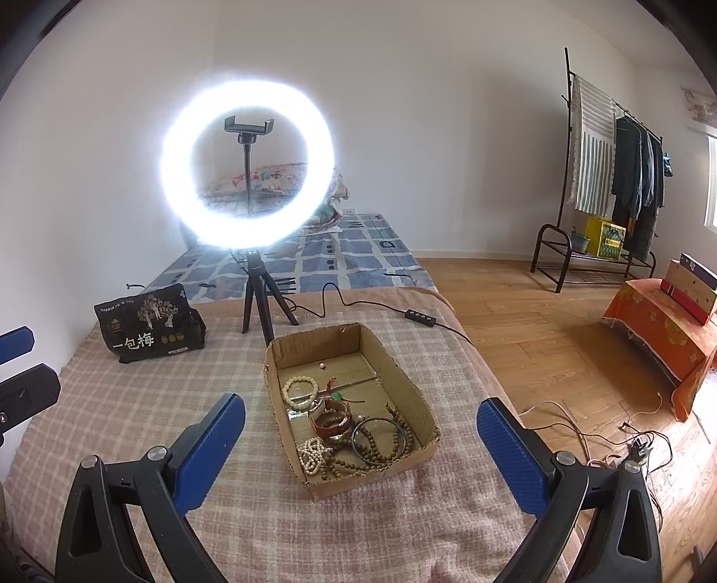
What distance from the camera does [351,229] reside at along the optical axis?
1.351 metres

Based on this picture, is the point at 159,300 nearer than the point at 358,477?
No

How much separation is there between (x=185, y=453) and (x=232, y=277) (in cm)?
85.0

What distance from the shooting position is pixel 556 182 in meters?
1.644

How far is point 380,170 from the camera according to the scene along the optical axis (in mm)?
1610

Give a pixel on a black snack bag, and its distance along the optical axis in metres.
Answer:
[151,323], 0.447 metres

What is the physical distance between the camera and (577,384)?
31.02 inches

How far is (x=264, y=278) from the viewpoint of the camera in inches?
18.92

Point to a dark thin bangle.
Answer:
[379, 440]

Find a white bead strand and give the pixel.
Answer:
[313, 455]

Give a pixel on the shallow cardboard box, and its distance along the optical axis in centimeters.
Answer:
(352, 407), 38.2 centimeters

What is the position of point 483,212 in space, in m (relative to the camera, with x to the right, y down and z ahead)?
(0.865, -0.561, 1.765)

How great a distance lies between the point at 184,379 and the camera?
16.64 inches

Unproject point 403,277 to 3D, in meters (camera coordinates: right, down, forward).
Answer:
(0.135, -0.041, 0.833)

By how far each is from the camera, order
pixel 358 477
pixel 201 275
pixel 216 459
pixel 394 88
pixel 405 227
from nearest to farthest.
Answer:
pixel 216 459 < pixel 358 477 < pixel 201 275 < pixel 394 88 < pixel 405 227

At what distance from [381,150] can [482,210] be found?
790mm

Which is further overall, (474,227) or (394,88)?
(474,227)

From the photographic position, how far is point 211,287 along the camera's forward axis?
0.774 metres

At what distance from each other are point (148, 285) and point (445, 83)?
1.901m

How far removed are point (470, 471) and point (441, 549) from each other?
0.376 ft

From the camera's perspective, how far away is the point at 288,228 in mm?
428

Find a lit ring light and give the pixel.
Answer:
(247, 163)

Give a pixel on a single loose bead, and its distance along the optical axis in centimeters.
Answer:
[321,365], 45.5 centimeters
